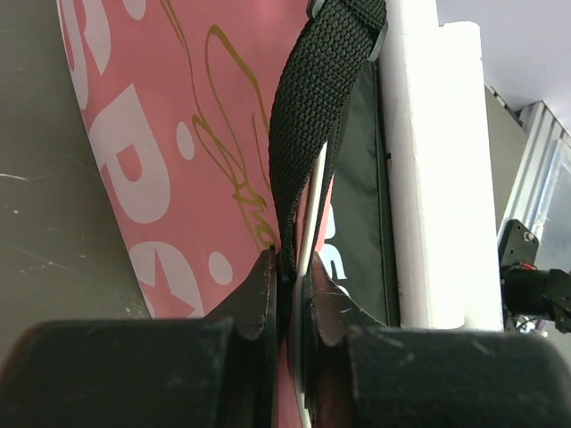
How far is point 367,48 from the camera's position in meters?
0.091

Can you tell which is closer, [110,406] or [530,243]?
[110,406]

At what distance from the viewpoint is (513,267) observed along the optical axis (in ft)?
1.555

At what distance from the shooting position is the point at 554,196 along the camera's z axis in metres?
0.560

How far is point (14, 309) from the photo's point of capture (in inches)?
9.28

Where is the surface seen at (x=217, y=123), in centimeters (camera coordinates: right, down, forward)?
(-3.0, -3.7, 14.3)

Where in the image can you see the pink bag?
(170,152)

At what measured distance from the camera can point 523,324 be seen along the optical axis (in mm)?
463

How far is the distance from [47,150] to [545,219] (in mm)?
652

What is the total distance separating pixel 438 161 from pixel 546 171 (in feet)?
1.042

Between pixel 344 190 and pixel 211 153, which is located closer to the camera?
pixel 211 153

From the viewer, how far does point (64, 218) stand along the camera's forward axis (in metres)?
0.252

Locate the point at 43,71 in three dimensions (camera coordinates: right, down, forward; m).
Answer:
(-0.179, -0.104, 0.250)

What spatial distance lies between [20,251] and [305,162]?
239 millimetres

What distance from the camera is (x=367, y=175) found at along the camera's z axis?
367mm

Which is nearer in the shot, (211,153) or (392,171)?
(211,153)

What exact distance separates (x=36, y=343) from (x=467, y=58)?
0.463 m

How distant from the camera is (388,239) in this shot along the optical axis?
1.240 ft
